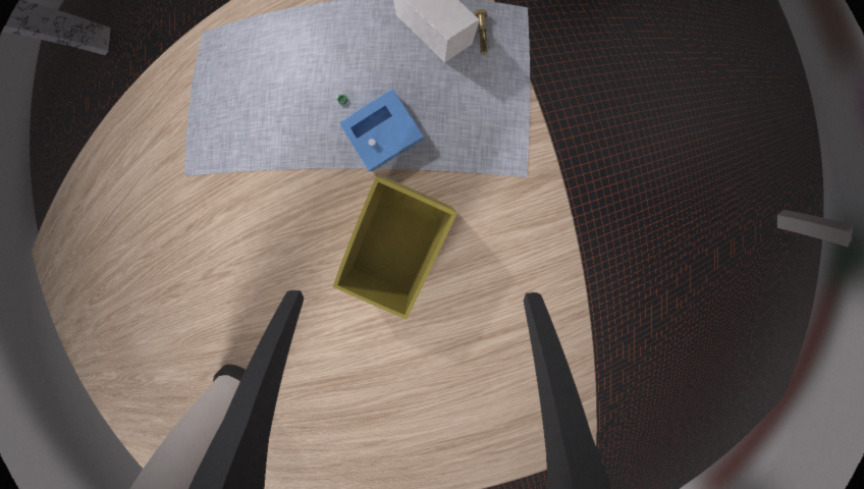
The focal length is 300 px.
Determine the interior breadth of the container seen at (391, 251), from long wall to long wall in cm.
6.6
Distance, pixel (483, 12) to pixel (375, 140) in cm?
18.2
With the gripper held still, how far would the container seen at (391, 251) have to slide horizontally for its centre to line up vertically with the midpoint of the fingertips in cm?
3.2
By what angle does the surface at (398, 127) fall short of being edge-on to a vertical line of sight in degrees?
90
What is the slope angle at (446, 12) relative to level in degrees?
0
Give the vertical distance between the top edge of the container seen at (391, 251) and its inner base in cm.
5.6
